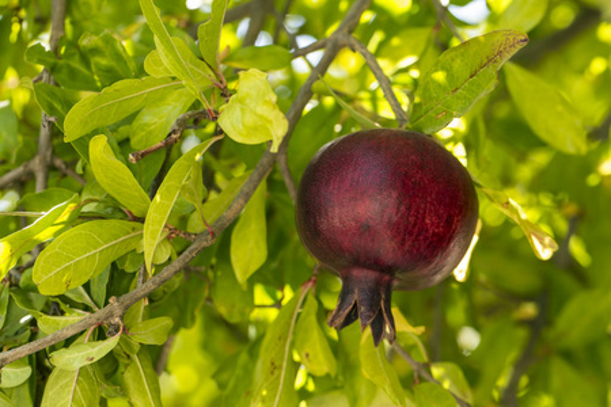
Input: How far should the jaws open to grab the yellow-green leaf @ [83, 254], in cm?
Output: 2.2 cm
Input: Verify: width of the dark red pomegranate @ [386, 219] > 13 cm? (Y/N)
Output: N
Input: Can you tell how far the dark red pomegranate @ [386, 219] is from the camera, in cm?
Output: 44.6 cm
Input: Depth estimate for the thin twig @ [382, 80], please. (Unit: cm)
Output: 49.9 cm
